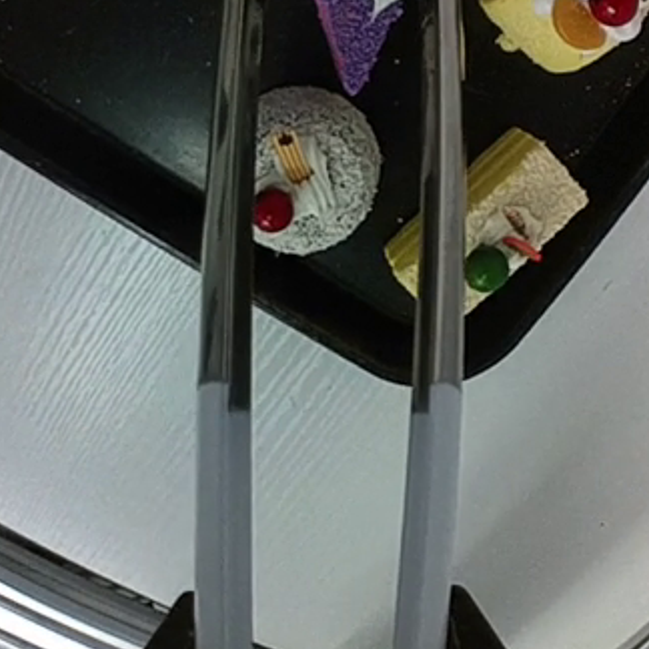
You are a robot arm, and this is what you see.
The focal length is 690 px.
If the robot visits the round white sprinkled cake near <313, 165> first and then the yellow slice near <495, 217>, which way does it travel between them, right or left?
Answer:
right
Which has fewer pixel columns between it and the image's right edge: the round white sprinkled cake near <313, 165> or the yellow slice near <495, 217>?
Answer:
the yellow slice
